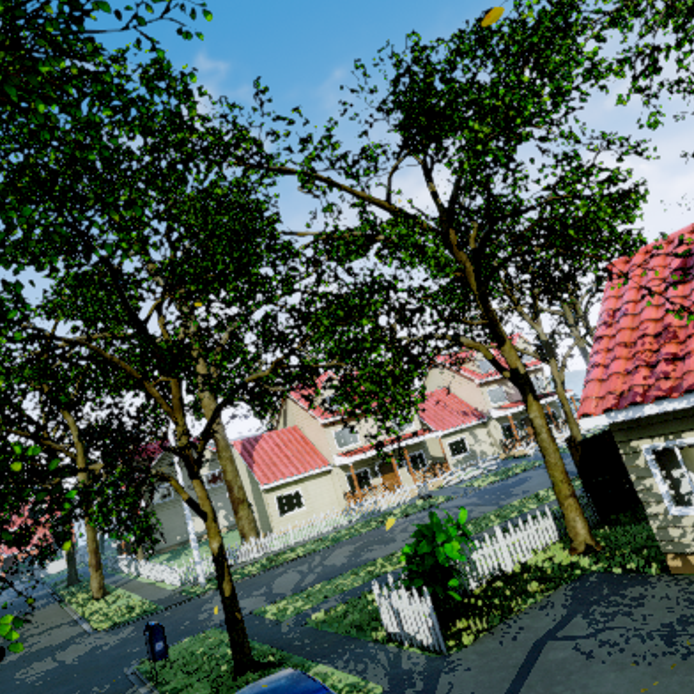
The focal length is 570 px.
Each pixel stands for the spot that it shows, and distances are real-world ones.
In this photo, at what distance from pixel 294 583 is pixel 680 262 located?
679 inches

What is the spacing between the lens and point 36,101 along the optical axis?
5.18 m

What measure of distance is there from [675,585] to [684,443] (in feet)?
8.58

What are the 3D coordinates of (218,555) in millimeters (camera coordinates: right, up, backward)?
(-3201, -5008, -14016)

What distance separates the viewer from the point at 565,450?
4116cm

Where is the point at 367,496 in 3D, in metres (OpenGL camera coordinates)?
(1.09, -9.46, -37.65)

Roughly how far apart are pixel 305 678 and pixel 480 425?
135ft

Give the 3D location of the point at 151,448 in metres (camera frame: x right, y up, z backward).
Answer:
(-18.28, -9.23, -51.74)

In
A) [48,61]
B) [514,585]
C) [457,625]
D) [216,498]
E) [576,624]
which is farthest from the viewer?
[216,498]

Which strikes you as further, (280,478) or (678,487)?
(280,478)

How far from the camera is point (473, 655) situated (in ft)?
36.4

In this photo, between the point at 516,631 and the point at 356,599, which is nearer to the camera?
the point at 516,631

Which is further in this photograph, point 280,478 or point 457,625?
point 280,478

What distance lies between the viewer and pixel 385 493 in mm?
40455

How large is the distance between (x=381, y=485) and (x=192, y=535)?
14760 millimetres

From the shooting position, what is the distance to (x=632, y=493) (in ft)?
60.8

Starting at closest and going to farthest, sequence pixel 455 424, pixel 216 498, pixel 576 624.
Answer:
1. pixel 576 624
2. pixel 455 424
3. pixel 216 498

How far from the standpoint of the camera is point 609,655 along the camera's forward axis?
964 cm

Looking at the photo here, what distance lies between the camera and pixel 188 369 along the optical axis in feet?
39.9

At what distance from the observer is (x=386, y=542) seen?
25.8m

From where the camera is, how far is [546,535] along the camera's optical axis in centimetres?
1627

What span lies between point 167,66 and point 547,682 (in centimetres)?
1038

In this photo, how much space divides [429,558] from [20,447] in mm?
8662
